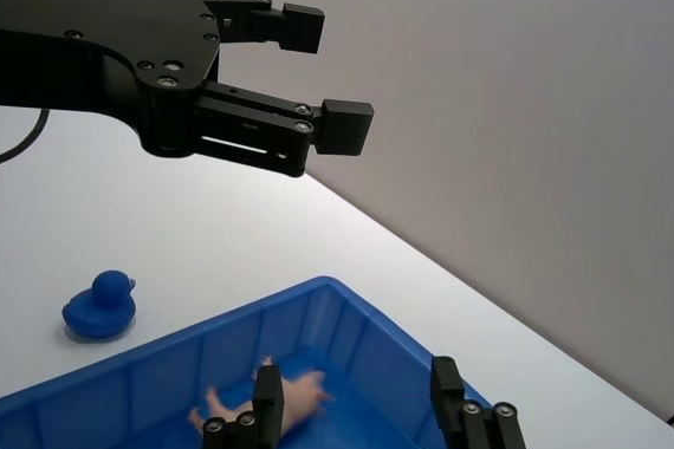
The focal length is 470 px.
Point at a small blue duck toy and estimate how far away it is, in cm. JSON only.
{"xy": [101, 306], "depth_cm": 34.8}
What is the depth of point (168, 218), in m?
0.511
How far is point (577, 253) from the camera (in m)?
0.461
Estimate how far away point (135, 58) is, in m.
0.143
